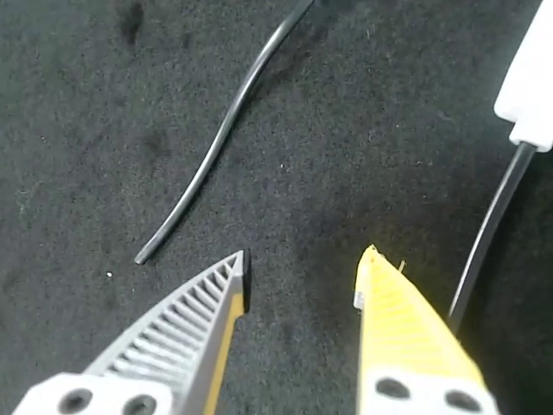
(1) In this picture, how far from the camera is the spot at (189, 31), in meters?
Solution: 0.181 m
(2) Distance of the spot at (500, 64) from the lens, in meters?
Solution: 0.138 m
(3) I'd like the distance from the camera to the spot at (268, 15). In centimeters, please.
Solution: 16.9 cm
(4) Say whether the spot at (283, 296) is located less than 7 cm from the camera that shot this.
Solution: no
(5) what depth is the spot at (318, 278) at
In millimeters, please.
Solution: 149 mm
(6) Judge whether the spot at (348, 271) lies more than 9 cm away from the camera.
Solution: yes
